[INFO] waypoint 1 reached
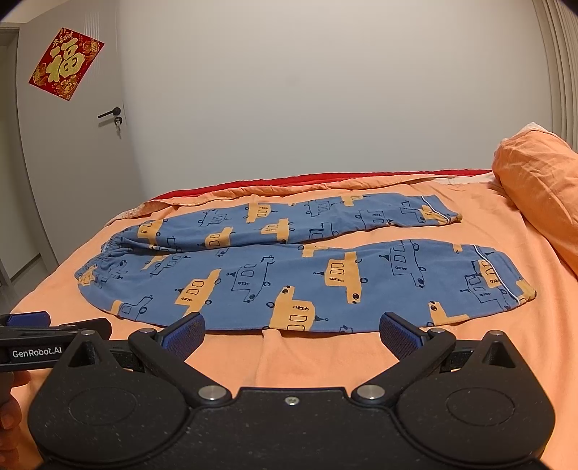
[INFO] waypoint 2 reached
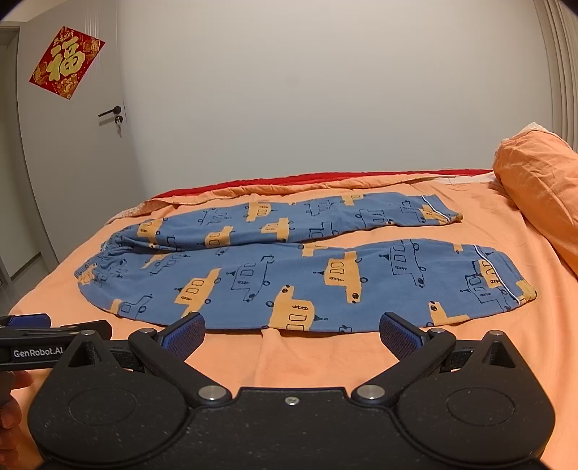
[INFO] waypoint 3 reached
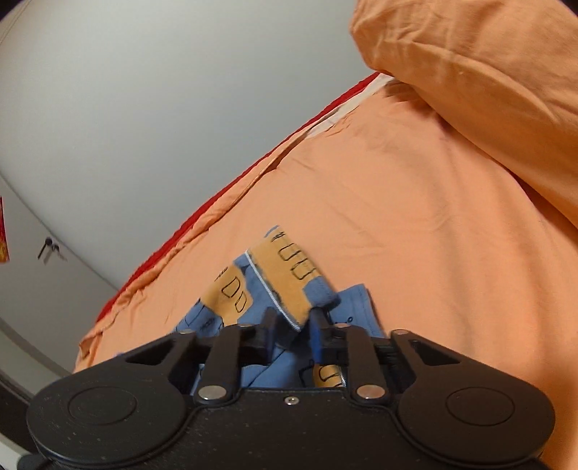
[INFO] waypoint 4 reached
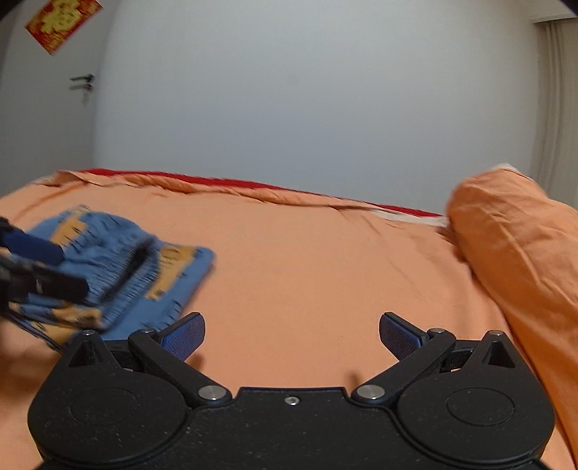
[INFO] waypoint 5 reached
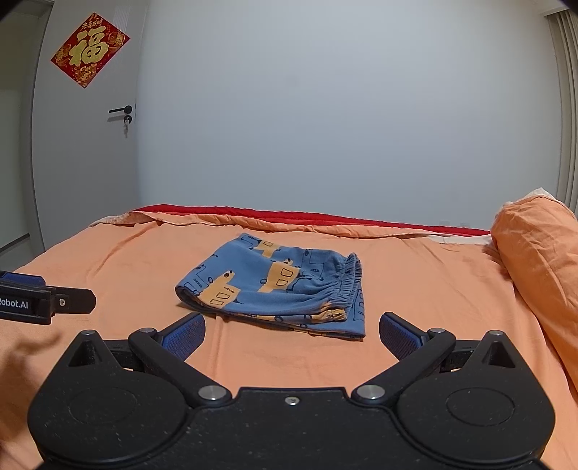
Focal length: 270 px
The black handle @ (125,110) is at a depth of 1.402 m.
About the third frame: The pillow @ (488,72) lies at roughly 0.086 m from the camera.
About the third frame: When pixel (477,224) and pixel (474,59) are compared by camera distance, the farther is pixel (477,224).
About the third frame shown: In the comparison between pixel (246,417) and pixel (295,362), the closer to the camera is pixel (246,417).
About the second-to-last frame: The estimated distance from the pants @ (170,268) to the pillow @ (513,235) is 0.377 m.
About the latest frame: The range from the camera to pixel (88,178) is 1.394 m.
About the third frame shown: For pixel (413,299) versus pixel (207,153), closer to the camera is pixel (413,299).
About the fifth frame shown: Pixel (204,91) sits 1.401 m from the camera.
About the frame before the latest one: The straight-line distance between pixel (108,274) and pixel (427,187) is 1.693 m.
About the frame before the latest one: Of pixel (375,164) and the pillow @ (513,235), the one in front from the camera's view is the pillow @ (513,235).
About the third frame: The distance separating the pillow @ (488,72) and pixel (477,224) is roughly 0.087 m.
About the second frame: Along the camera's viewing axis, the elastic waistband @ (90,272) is 0.362 m out.
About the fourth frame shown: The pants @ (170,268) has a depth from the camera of 0.228 m.
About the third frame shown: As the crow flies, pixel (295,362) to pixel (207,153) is 1.328 m.
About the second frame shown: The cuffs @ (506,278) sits 0.250 m from the camera.
